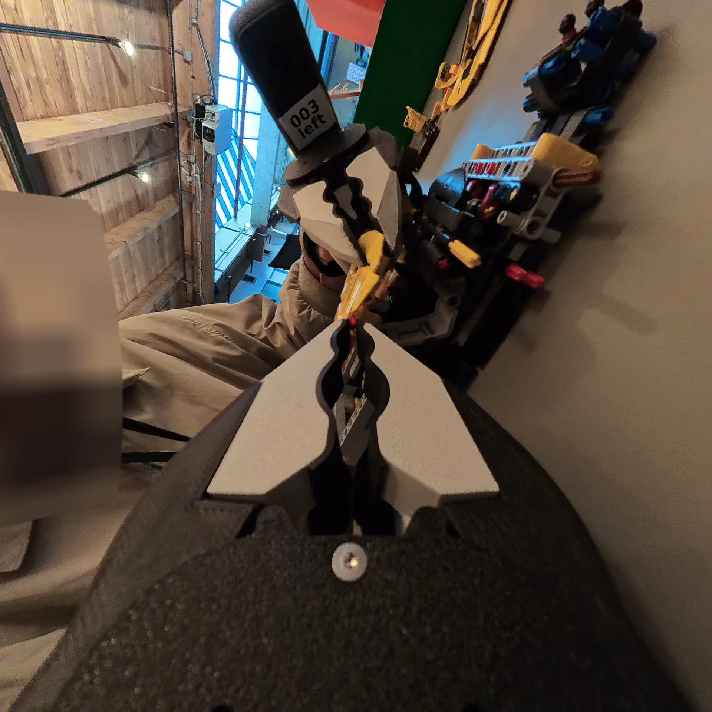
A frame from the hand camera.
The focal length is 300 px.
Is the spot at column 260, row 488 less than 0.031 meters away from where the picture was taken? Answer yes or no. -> no
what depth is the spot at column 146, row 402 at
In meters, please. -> 0.402 meters
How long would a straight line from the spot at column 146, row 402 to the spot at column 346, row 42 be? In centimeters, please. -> 679.5 centimeters
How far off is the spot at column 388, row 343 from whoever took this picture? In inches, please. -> 4.5 inches
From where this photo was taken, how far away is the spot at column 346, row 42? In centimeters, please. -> 484.4 centimeters
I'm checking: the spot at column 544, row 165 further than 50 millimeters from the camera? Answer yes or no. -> yes
